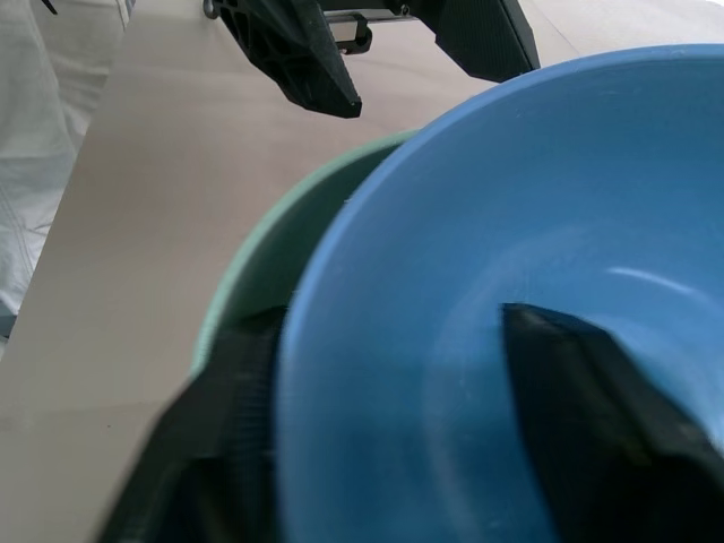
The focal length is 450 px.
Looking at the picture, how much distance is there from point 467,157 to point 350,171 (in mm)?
42

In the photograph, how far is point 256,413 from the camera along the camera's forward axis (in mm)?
65

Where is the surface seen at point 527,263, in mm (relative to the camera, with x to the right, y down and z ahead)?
(42, -2, 110)

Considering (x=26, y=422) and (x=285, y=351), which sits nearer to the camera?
(x=285, y=351)

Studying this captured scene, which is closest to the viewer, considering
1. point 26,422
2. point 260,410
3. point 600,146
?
point 260,410

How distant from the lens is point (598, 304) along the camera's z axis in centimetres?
11.6

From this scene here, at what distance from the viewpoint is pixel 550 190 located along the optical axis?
100 mm

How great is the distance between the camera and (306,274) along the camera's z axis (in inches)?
2.76

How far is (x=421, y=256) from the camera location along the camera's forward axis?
0.309 ft

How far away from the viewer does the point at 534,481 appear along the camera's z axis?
0.10 metres

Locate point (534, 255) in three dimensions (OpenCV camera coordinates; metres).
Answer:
(0.044, -0.004, 0.109)

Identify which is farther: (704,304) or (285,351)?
(704,304)

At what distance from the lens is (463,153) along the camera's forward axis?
0.266 ft

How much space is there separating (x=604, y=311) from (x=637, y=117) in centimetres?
5.1

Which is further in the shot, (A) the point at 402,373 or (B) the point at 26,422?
(B) the point at 26,422

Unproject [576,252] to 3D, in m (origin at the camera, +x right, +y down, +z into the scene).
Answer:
(0.055, -0.005, 0.111)

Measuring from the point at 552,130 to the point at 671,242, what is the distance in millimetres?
49

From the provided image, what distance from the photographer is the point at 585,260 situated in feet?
0.37

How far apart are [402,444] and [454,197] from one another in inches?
2.13

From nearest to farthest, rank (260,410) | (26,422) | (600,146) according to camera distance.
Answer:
1. (260,410)
2. (600,146)
3. (26,422)

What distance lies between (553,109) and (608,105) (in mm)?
12

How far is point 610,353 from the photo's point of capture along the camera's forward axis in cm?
7.0

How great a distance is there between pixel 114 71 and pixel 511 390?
27.6 centimetres
